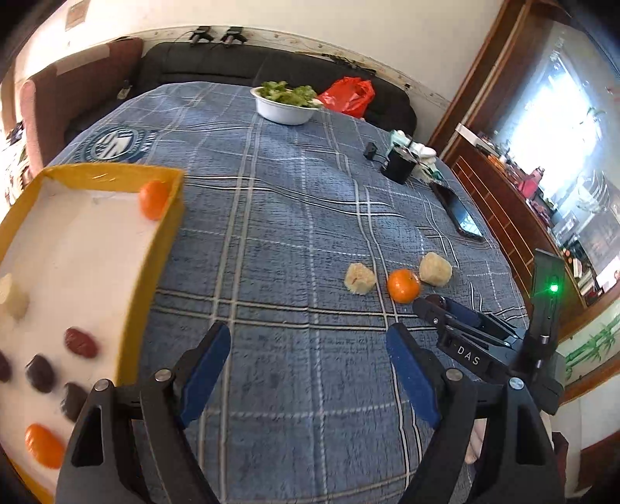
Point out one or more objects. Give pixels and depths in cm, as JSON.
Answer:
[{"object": "orange", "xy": [403, 286], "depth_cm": 22.1}, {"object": "yellow tray", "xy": [153, 268], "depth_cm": 14.9}]

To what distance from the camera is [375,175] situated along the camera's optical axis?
0.370m

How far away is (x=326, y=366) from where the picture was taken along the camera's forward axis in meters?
0.174

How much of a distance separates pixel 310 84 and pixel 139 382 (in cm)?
150.3

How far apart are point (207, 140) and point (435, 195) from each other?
0.439 meters

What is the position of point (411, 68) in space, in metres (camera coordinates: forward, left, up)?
(1.156, -0.724, 1.363)

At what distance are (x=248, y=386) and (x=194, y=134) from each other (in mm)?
361

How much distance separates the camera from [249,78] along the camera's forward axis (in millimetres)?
1047

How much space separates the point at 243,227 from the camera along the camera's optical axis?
233mm

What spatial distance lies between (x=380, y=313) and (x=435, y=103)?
1.906 metres

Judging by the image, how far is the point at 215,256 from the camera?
203 mm

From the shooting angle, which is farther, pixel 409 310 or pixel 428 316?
pixel 409 310

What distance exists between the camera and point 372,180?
0.362 m

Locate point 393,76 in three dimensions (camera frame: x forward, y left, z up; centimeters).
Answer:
(121.8, -59.1, 129.0)

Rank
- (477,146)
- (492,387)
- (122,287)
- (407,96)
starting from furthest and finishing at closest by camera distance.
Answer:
1. (407,96)
2. (477,146)
3. (122,287)
4. (492,387)

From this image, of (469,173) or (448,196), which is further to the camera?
(469,173)

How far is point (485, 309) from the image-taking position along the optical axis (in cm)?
26.4

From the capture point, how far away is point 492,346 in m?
0.132
